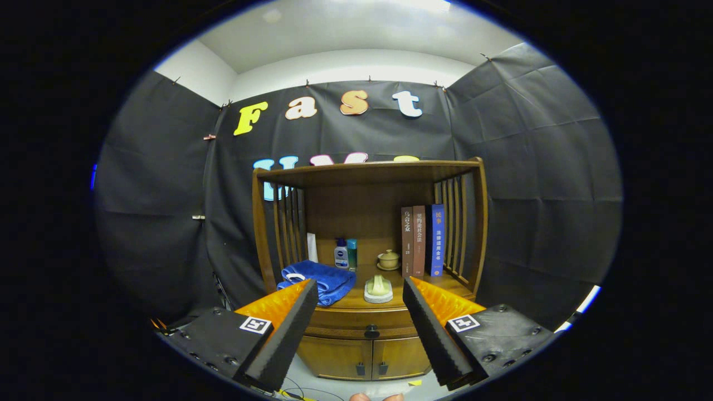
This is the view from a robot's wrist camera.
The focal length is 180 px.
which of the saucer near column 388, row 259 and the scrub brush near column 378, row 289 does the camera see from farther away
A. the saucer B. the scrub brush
A
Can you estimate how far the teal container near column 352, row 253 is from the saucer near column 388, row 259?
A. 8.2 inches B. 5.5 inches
B
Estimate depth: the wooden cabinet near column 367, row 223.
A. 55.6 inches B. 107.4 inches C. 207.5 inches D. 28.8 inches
D
